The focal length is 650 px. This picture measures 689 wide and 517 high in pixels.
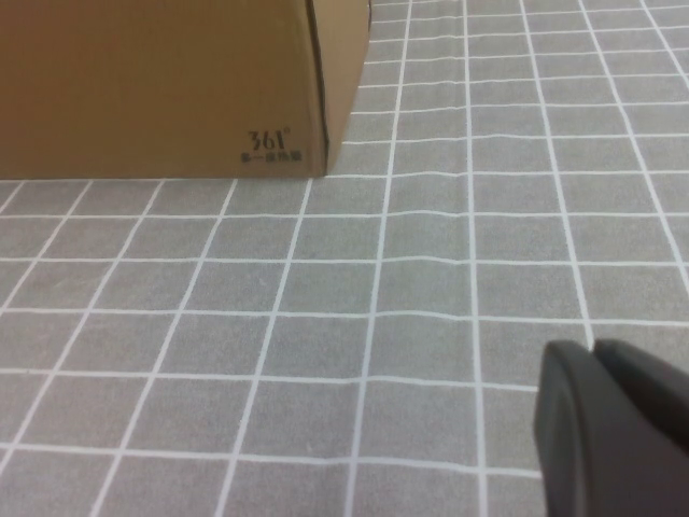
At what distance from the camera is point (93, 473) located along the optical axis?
260mm

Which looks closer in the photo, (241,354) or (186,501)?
(186,501)

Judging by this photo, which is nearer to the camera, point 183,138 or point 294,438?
point 294,438

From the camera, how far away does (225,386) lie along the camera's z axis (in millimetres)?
286

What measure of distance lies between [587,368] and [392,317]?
20.6cm

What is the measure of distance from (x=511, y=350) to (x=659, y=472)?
21.6 centimetres

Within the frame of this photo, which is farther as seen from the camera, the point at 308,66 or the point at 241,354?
the point at 308,66

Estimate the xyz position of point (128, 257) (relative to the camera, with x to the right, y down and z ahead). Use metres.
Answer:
(-0.114, -0.005, 0.360)

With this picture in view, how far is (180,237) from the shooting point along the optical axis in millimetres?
369

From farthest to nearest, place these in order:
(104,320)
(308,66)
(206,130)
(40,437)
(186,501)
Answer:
(206,130) → (308,66) → (104,320) → (40,437) → (186,501)

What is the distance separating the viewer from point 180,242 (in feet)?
1.200

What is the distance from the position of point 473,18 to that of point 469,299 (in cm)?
34.0

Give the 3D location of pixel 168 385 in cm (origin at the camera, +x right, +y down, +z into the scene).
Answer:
(-7.4, 5.3, 29.0)

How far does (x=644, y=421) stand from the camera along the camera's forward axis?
0.086 meters

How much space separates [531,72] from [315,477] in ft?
1.153

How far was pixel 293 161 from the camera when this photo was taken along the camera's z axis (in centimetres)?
39.1

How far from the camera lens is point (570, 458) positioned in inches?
3.88

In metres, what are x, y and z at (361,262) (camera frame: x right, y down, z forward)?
(0.014, -0.002, 0.339)

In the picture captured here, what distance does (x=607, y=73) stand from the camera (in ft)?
1.520

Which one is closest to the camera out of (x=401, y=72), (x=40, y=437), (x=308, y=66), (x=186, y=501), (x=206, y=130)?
(x=186, y=501)

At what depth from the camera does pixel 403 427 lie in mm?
261

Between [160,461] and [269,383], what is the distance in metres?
0.054

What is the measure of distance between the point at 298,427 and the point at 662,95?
33.9 cm
